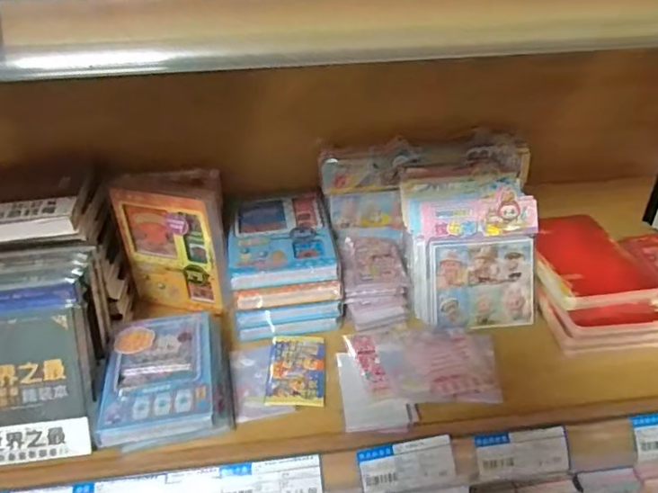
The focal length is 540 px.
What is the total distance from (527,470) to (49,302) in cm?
41.6

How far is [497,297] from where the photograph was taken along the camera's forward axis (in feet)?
1.817

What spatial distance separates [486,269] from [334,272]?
0.158 metres

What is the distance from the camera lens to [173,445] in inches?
17.67

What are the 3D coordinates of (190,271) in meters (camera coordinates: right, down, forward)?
(-0.145, 0.026, 0.561)

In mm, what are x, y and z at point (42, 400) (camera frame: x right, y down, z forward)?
(-227, 122, 427)

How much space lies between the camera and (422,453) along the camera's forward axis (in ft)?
1.460

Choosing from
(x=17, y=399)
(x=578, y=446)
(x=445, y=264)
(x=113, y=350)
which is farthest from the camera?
(x=578, y=446)

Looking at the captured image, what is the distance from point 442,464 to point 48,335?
13.21 inches

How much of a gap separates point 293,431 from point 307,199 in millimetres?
263

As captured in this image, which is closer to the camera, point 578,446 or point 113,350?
point 113,350

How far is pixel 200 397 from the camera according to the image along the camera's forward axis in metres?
0.442

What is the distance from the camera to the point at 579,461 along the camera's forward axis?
0.691m

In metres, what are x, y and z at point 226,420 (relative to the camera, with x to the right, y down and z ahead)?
(-0.087, 0.148, 0.459)

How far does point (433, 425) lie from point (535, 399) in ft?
0.334

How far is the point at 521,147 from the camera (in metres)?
0.608

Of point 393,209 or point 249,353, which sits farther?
point 393,209

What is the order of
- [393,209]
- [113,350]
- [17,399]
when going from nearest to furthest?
[17,399]
[113,350]
[393,209]

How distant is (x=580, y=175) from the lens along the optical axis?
67.3 centimetres

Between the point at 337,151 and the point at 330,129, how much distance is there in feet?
0.111

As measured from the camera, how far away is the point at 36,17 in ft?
0.779

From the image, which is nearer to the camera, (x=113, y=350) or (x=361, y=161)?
(x=113, y=350)

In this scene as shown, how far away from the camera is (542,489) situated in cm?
66.1
